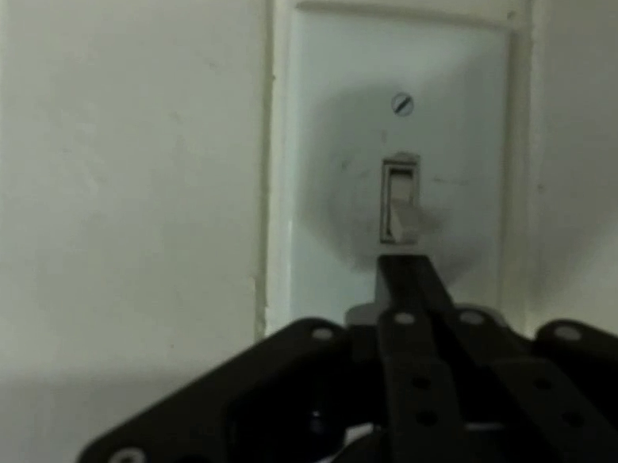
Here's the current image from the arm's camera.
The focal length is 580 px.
the switch at (404,213) depth = 177 mm.
pixel (389,398) z distance from camera = 93 mm.
farther item, pixel (300,255) vs pixel (603,337) = Pixel (300,255).
pixel (450,94) camera range = 182 mm.
the switch at (404,213) ↔ pixel (120,156) distance = 86 mm.
pixel (120,156) depth (from camera) = 169 mm.
pixel (213,12) distance from viewpoint = 174 mm.
